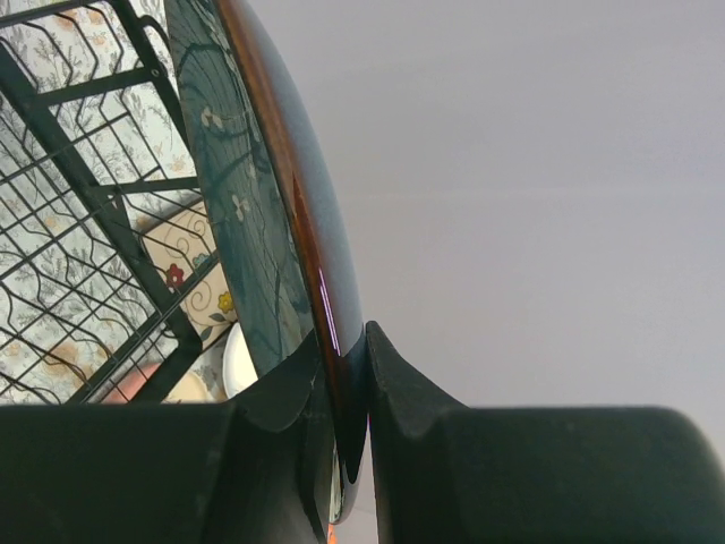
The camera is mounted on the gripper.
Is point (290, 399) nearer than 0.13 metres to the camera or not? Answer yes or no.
yes
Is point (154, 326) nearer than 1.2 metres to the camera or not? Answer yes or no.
yes
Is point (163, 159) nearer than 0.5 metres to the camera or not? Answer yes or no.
no
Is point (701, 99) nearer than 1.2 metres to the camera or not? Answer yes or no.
yes
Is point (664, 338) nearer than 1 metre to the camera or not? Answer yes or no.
yes
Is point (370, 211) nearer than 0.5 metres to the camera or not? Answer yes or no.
no
